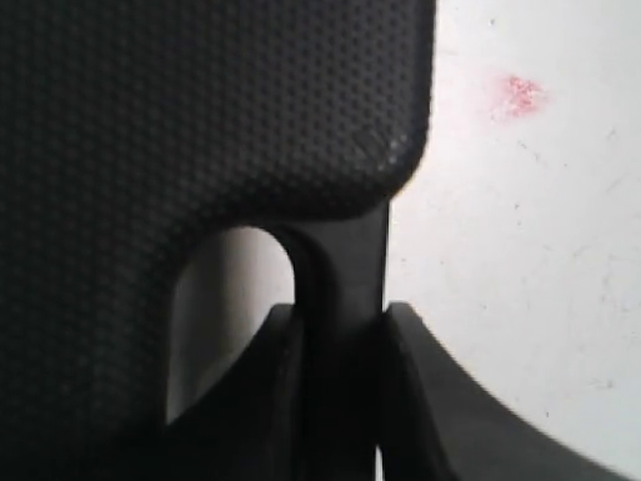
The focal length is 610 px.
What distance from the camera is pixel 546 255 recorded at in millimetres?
182

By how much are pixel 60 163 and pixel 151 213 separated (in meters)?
0.011

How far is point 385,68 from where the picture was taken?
0.078 m

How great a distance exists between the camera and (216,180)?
75 millimetres

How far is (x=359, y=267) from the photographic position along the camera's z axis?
10.3cm

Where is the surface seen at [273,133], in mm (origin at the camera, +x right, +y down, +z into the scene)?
(-6, -13, 75)

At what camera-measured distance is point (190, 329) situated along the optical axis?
0.142m

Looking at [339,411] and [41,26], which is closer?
[41,26]

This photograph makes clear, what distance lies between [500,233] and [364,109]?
4.29 inches

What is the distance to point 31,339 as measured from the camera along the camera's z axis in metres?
0.073

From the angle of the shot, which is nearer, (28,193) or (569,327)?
(28,193)

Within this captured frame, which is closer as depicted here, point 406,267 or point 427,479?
point 427,479

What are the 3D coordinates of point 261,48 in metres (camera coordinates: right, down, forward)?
(-0.007, -0.023, 0.074)

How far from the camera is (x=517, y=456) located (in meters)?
0.068

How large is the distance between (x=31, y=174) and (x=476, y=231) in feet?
0.417

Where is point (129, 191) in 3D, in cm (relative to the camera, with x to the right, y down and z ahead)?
(-2.2, -0.6, 7.3)

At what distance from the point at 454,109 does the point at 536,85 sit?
0.029 metres

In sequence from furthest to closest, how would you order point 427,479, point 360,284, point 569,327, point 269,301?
point 569,327 > point 269,301 > point 360,284 > point 427,479

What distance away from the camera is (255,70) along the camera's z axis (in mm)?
74

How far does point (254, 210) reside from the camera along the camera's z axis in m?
0.079

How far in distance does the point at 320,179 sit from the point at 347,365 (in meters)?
0.038

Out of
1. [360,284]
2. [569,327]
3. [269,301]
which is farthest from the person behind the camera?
[569,327]
